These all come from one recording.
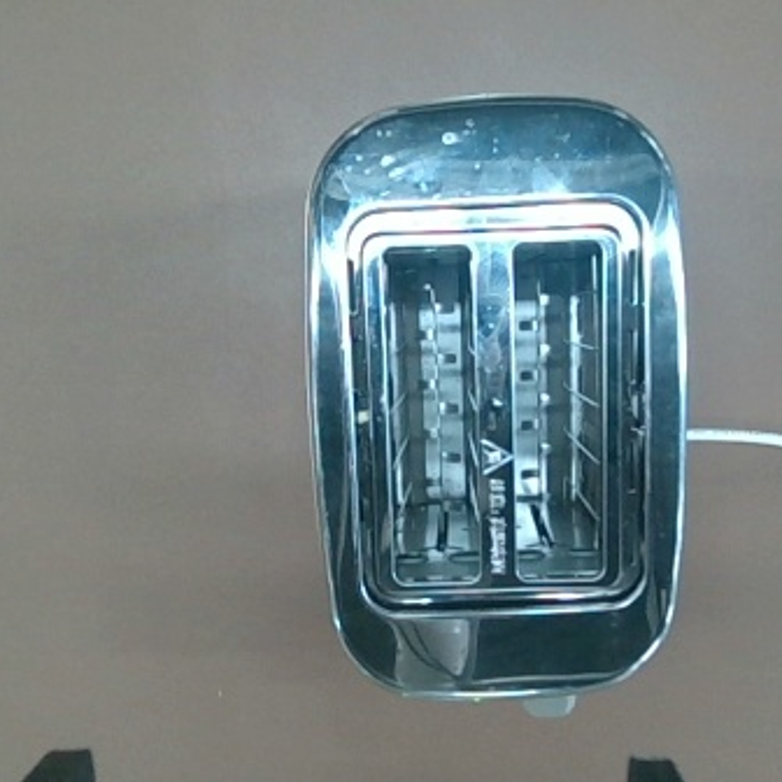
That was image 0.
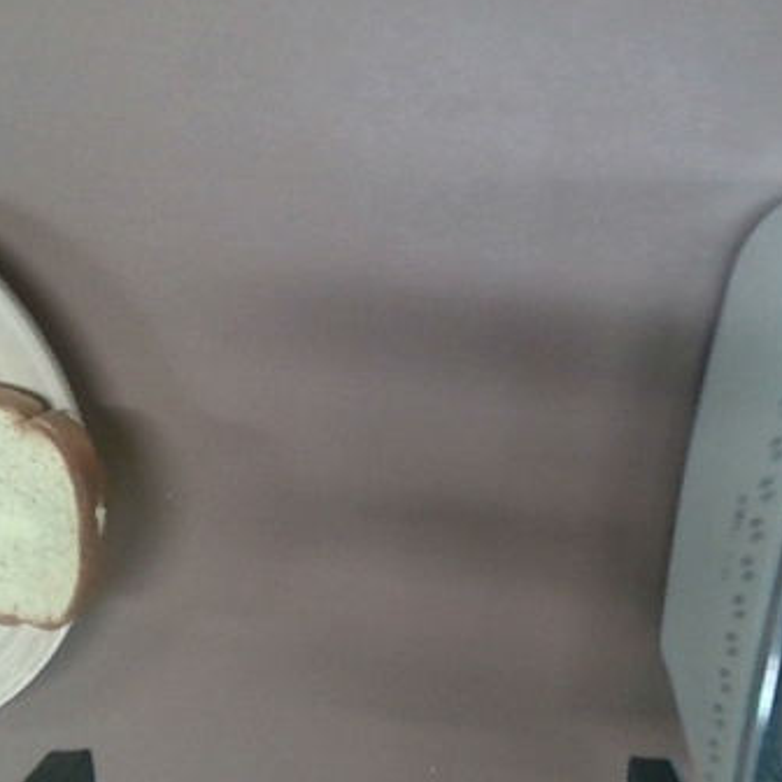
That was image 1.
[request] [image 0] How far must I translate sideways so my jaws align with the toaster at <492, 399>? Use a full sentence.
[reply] The side offset from the fingertips to the toaster at <492, 399> works out to 3.8 cm to the right.
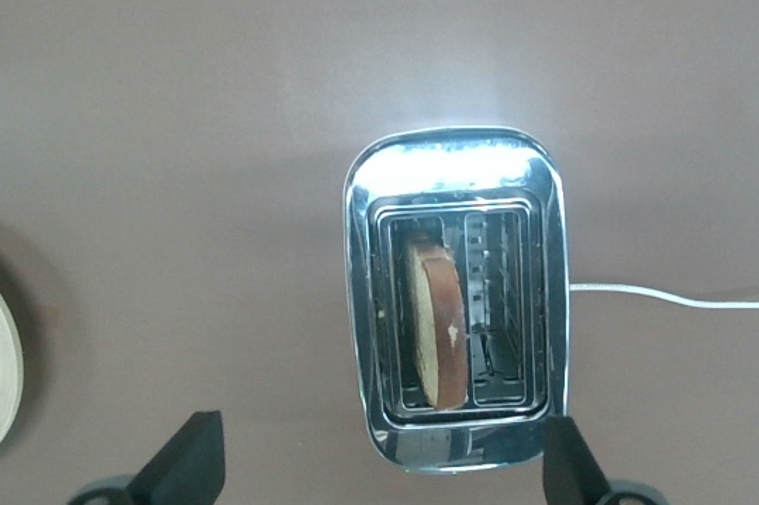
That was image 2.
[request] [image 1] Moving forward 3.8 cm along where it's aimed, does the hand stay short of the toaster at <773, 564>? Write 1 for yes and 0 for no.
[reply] 1
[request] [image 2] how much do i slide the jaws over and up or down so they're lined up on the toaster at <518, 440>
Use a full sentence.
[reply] Getting the TCP in line with the toaster at <518, 440> takes 8.0 cm to the right and 12.0 cm down.
